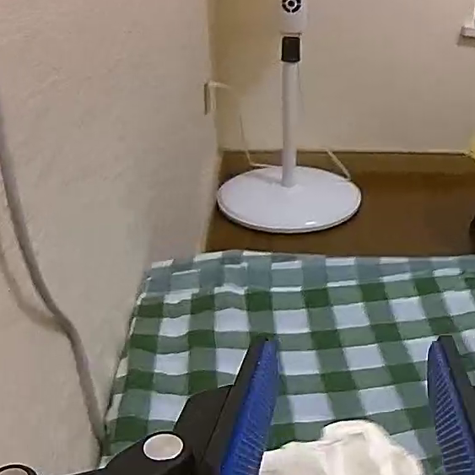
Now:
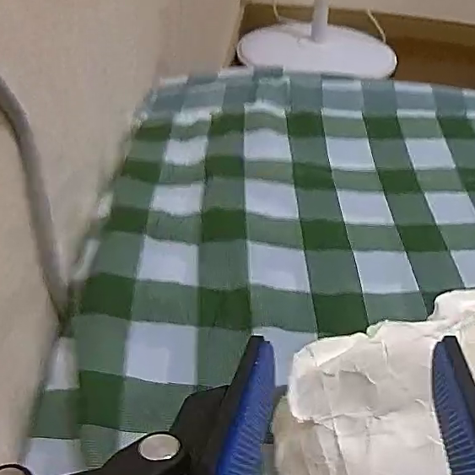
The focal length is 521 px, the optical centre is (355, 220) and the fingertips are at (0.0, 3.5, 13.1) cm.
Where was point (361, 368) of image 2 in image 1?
[278, 468]
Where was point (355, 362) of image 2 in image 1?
[274, 464]
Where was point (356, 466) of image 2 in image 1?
out of view
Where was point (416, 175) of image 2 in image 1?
[338, 334]
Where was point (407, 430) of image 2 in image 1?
out of view
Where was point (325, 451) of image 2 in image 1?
out of view
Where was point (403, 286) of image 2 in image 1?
[322, 417]
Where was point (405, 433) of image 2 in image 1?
out of view
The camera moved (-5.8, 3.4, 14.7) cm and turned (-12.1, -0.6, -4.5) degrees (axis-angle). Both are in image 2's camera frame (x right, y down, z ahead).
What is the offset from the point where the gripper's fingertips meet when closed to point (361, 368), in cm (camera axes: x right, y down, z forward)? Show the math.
Match in image 1: (278, 468)
Lens distortion: too large to triangulate
Estimated depth ≈ 17.8 cm
Right of the camera = (x - centre x) · depth / focal length = (361 - 355) · 17.8 / 521 = 0.2 cm
Down from the camera = (y - centre y) · depth / focal length = (368 - 220) · 17.8 / 521 = 5.1 cm
From the fingertips = (right, down, depth) - fingertips = (0.2, 5.1, 17.8) - (0.0, 3.5, 13.1) = (0.2, 1.6, 4.7) cm
Between the fingers? no
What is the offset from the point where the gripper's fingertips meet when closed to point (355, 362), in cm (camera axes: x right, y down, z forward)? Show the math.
Match in image 1: (274, 464)
Lens distortion: too large to triangulate
Estimated depth ≈ 17.9 cm
Right of the camera = (x - centre x) · depth / focal length = (355 - 355) · 17.9 / 521 = 0.0 cm
Down from the camera = (y - centre y) · depth / focal length = (362 - 220) · 17.9 / 521 = 4.9 cm
From the fingertips = (right, down, depth) - fingertips = (0.0, 4.9, 17.9) - (0.0, 3.5, 13.1) = (0.0, 1.4, 4.8) cm
Between the fingers? no
